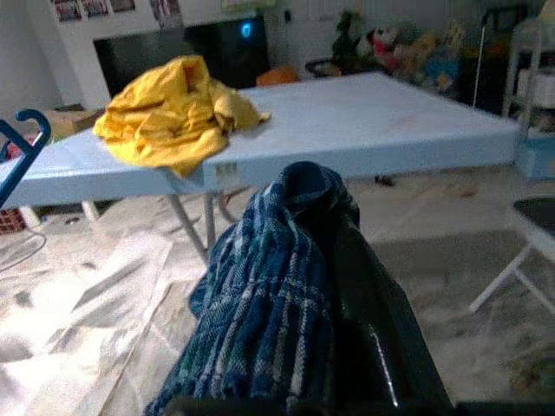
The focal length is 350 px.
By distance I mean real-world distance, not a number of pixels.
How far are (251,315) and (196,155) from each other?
41.2 centimetres

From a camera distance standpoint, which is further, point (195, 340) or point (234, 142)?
point (234, 142)

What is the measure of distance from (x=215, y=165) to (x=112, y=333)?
1041mm

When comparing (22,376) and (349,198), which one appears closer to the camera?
(349,198)

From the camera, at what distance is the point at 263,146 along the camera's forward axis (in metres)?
0.47

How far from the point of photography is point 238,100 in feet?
1.83

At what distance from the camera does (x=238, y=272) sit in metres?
0.07

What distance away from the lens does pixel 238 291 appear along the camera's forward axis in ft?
0.22

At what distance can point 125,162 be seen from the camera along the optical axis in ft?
1.54

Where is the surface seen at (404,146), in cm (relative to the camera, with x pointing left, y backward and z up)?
(-15.7, -43.4, 7.0)

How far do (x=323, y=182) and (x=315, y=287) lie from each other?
1.35 inches

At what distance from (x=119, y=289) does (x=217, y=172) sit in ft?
3.94

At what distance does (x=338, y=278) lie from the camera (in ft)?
0.23

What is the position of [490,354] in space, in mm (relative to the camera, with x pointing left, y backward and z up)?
(-578, -951, -409)

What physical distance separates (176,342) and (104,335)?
0.28m

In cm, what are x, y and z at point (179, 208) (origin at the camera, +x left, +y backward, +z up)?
(22.6, -81.7, -1.1)

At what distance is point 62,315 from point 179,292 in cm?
44.9

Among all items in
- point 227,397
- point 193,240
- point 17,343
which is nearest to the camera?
point 227,397

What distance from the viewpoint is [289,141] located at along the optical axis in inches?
18.85

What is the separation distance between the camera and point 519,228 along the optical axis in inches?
33.04

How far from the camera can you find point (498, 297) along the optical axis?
1130 millimetres

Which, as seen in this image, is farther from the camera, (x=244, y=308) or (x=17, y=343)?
(x=17, y=343)

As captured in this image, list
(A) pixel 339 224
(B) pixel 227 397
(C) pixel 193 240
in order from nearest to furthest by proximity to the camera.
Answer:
(B) pixel 227 397 < (A) pixel 339 224 < (C) pixel 193 240
